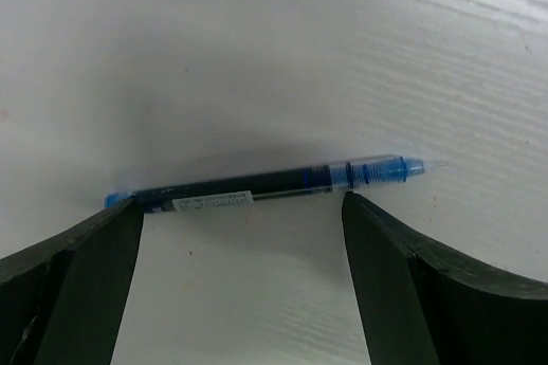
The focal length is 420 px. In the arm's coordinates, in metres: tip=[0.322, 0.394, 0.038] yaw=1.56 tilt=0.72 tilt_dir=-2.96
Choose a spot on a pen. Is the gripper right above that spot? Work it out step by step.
Pen: pixel (367, 171)
Going straight down, the gripper lands at: (244, 200)
Error right in the image ≈ 0.044 m
Error up in the image ≈ 0.011 m
Image right, in the arm's axes = (cos(yaw), sin(yaw)) = (cos(1.56), sin(1.56)) = (0.011, 1.000)
Image up, in the arm's axes = (-sin(yaw), cos(yaw)) = (-1.000, 0.011)
Move = error right · image right + error up · image up = 0.044 · (0.011, 1.000) + 0.011 · (-1.000, 0.011) = (-0.011, 0.044) m
Goal = tip + move = (0.322, 0.394) + (-0.011, 0.044) = (0.311, 0.438) m
Length of the move = √((-0.011)² + 0.044²) = 0.045 m
Lined up (within 0.02 m)? 0.045 ≥ 0.02, so no
